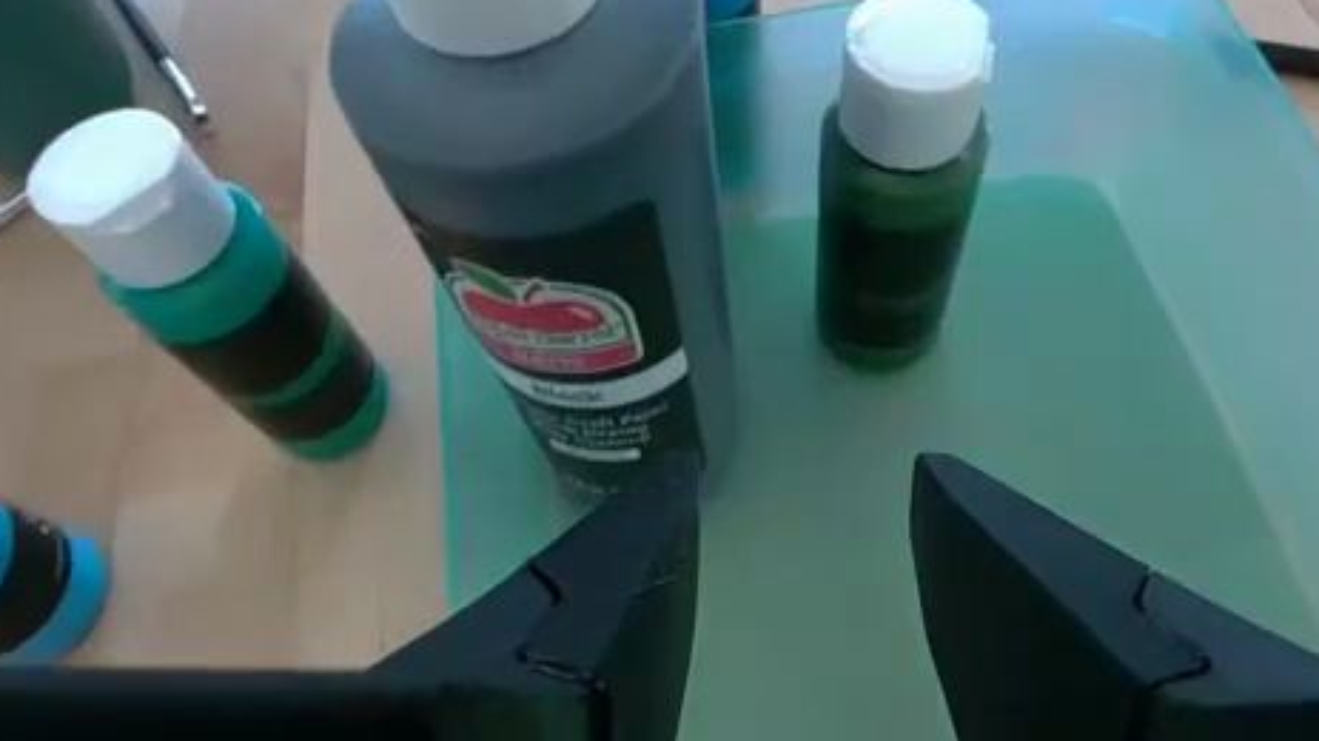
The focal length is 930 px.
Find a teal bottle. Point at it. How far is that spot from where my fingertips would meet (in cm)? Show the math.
Where the fingertips would meet: at (803, 492), depth ≈ 11.0 cm
Teal bottle: at (206, 277), depth ≈ 17.7 cm
Forward = object depth − fingertip depth = 17.7 − 11.0 = 6.7 cm
Right of the fingertips ≈ -10.9 cm
Down from the fingertips ≈ -2.9 cm
Total distance = √(forward² + right² + down²) = √(6.7² + (-10.9)² + (-2.9)²) = 13.1 cm
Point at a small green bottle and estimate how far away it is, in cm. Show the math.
Pixel: (901, 163)
Opposite edges: (822, 173), (978, 182)
Span in the image = √((978 − 822)² + (182 − 173)²) = 156 px
Actual span ≈ 3.1 cm
Depth = focal length × actual span / span in the image = 930 × 3.1 / 156 = 18.5 cm
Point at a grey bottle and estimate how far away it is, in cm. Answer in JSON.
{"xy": [517, 47], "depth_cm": 10.8}
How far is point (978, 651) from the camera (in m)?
0.083
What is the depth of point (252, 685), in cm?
3.5
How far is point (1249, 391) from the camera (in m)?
0.233
